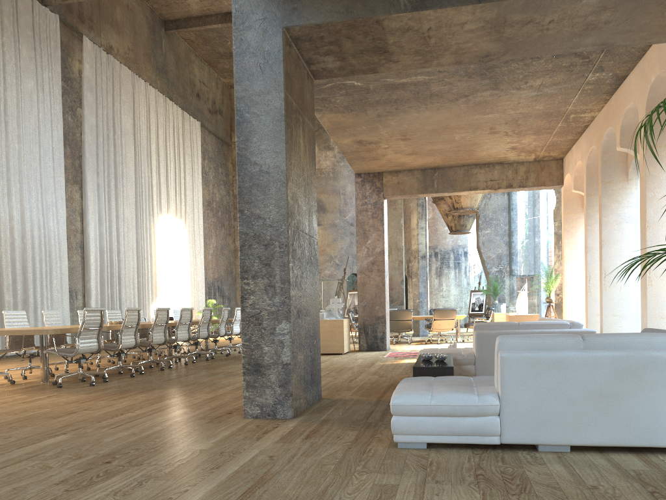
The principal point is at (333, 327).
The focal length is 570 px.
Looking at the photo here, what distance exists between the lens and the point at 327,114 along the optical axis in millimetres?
8605

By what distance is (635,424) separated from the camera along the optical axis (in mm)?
3429

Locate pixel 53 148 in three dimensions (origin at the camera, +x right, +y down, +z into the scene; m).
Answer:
(-7.10, -4.53, 14.50)

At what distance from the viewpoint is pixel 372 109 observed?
8.43 metres

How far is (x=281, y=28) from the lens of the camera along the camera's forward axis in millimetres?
4745

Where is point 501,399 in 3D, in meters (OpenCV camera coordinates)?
(1.06, 0.45, 3.59)

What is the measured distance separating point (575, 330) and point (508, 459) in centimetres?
373

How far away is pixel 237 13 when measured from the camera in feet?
15.8

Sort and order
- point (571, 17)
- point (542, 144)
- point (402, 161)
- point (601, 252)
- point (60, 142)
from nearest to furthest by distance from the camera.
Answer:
point (571, 17)
point (601, 252)
point (542, 144)
point (402, 161)
point (60, 142)

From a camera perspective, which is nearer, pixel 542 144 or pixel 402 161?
pixel 542 144

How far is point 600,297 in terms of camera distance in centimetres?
893

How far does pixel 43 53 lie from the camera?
14.2 m

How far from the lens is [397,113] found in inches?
340

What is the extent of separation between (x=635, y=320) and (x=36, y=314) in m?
12.8

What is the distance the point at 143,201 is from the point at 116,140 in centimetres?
215

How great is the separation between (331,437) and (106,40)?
17.5 m

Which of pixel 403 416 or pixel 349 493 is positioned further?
pixel 403 416

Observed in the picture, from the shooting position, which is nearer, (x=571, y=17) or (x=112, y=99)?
(x=571, y=17)

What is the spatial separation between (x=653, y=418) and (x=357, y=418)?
2.19 meters

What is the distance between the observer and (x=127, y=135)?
58.7 ft

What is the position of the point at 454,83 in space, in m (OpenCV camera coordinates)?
(1.60, -3.20, 7.52)

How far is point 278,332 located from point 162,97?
60.1 feet

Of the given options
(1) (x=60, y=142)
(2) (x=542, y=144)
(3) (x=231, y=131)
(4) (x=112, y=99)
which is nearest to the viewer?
(2) (x=542, y=144)
